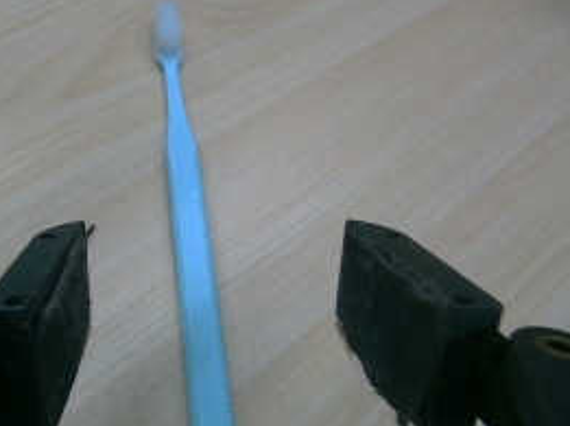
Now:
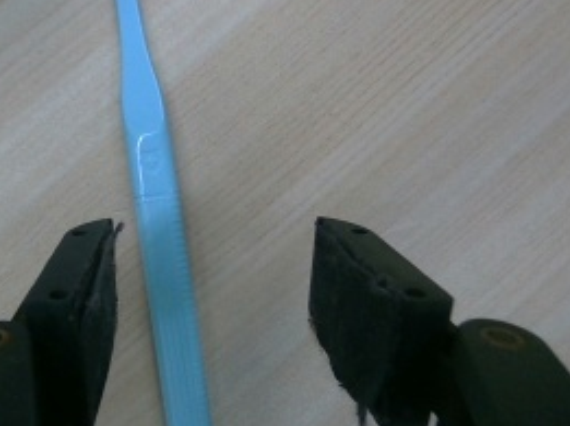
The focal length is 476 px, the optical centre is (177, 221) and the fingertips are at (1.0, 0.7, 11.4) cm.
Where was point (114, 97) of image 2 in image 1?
[160, 147]
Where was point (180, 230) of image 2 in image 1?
[203, 227]
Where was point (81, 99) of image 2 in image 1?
[136, 148]
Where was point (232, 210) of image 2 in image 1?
[246, 223]
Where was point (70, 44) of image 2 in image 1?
[133, 117]
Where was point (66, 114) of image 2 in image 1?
[126, 155]
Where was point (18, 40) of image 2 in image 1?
[97, 114]
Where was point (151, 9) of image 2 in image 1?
[191, 101]
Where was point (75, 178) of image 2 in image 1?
[125, 193]
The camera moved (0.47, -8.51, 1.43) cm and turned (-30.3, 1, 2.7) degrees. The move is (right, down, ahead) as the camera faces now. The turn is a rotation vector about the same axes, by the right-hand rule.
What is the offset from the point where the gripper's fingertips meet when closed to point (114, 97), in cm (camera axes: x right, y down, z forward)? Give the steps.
Match in image 1: (160, 147)
Lens distortion: small
Corrected for the turn = (160, 147) rotated by (30.3, -1, -2.7) degrees = (134, -165)
Parallax in y = -165 - 97 = -262 px
Pixels from centre = -165 - 221 = -386 px
Depth = (focal length · move down - pixels from centre · move ahead) / parallax = (476 · (-8.51) - (-386) · 1.43) / (-262) = (-4050.76 - (-551.98)) / (-262) = -3498.78 / (-262) = 13.4 cm
Right of the camera = (x - centre x) · depth / focal length = (114 - 177) · 13.4 / 476 = -1.8 cm
Down from the camera = (y - centre y) · depth / focal length = (97 - 221) · 13.4 / 476 = -3.5 cm
From the fingertips = (right, down, depth) - fingertips = (-1.8, -3.5, 13.4) - (1.0, 0.7, 11.4) = (-2.8, -4.2, 2.0) cm
Is that point where the fingertips would close? no
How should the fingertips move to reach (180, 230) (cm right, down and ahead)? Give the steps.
Match in image 1: (203, 227)
Lens distortion: small
Corrected for the turn = (203, 227) rotated by (30.3, -1, -2.7) degrees = (191, -50)
Parallax in y = -50 - 230 = -280 px
Pixels from centre = -50 - 221 = -271 px
Depth = (focal length · move down - pixels from centre · move ahead) / parallax = (476 · (-8.51) - (-271) · 1.43) / (-280) = (-4050.76 - (-387.53)) / (-280) = -3663.23 / (-280) = 13.1 cm
Right of the camera = (x - centre x) · depth / focal length = (180 - 177) · 13.1 / 476 = 0.1 cm
Down from the camera = (y - centre y) · depth / focal length = (230 - 221) · 13.1 / 476 = 0.2 cm
From the fingertips = (right, down, depth) - fingertips = (0.1, 0.2, 13.1) - (1.0, 0.7, 11.4) = (-0.9, -0.5, 1.7) cm
Is that point where the fingertips would close? no
